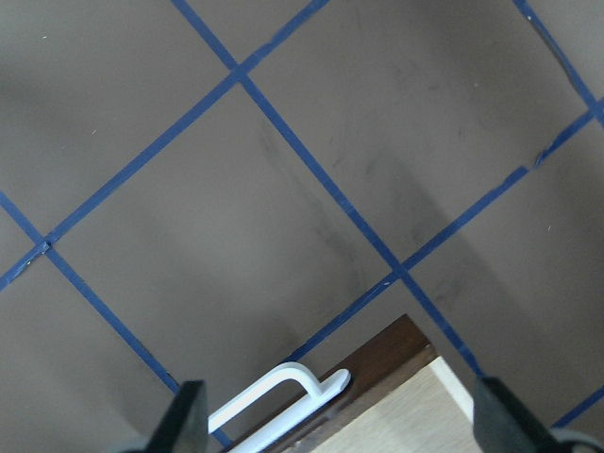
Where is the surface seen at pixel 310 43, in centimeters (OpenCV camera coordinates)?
(0.3, -16.4, 39.8)

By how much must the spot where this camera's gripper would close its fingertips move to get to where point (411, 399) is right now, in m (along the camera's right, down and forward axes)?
(0.062, 0.063, 0.146)

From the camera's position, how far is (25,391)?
1.409ft

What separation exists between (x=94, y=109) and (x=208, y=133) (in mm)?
105

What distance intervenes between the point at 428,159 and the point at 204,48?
9.12 inches

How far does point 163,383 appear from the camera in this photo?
43.4 centimetres

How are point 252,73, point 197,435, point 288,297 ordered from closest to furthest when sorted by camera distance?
point 197,435
point 252,73
point 288,297

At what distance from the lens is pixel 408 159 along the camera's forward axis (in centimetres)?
41.5

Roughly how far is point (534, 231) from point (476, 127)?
4.66 inches

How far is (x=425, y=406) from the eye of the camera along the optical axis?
306 mm

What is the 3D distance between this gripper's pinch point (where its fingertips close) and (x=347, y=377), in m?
0.13

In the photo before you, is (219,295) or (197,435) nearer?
(197,435)

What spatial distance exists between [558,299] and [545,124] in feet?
0.57

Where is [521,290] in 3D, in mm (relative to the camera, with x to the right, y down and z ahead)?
(214, 67, 436)

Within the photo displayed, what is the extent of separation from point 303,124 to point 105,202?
200mm

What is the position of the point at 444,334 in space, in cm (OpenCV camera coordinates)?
(13.8, 11.2, 43.9)

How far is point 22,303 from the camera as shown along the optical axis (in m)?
0.42

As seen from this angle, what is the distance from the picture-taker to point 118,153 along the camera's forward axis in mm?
404

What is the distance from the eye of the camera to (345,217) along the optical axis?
1.378 feet

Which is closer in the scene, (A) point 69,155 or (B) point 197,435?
(B) point 197,435

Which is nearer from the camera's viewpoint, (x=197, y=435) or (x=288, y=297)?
(x=197, y=435)

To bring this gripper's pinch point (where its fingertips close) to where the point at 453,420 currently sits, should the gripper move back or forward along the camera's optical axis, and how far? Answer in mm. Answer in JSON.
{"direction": "forward", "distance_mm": 146}

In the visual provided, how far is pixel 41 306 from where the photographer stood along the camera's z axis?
419 mm

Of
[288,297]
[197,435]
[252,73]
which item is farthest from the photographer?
[288,297]

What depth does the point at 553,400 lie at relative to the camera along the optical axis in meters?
0.45

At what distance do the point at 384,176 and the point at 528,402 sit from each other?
28.1 centimetres

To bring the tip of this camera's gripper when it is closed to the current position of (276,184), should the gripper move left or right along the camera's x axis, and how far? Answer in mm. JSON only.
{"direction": "left", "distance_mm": 41}
